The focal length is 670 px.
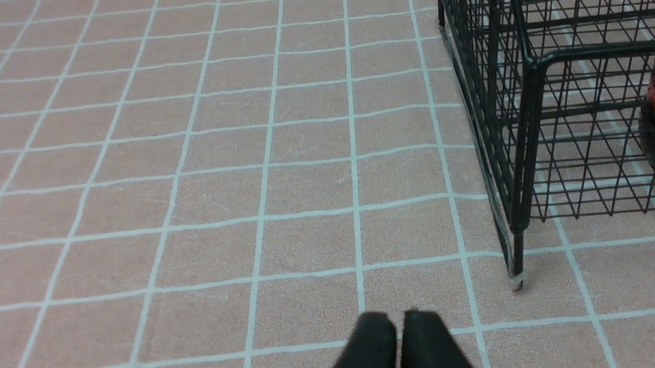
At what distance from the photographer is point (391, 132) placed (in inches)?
14.91

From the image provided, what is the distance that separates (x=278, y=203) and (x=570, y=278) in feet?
0.485

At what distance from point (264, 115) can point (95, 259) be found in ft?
0.421

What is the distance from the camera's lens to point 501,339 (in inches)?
10.53

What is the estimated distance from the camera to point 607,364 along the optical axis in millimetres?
252

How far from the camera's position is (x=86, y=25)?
52.6 centimetres

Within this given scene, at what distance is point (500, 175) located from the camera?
0.959 feet

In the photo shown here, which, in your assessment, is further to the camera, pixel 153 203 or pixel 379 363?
pixel 153 203

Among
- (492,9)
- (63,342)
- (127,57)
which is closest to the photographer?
(492,9)

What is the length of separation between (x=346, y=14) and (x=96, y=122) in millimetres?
184

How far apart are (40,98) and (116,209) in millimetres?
139

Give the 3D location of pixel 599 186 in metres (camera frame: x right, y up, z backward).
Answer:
(0.132, -0.001, -0.319)

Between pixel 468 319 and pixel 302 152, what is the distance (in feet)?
0.472

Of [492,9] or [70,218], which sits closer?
[492,9]

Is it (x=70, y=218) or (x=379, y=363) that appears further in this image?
(x=70, y=218)

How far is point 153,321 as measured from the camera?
0.991ft

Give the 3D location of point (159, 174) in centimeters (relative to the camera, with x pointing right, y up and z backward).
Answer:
(-9.1, 0.5, -37.9)

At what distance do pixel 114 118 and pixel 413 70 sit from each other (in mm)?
186

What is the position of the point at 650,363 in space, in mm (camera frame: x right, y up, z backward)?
(124, -69, -250)

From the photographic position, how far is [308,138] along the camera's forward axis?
0.385 meters

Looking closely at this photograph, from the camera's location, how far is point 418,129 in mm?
378

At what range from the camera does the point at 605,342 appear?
0.259 m

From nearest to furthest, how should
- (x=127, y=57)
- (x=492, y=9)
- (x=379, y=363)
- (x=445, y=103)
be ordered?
1. (x=379, y=363)
2. (x=492, y=9)
3. (x=445, y=103)
4. (x=127, y=57)
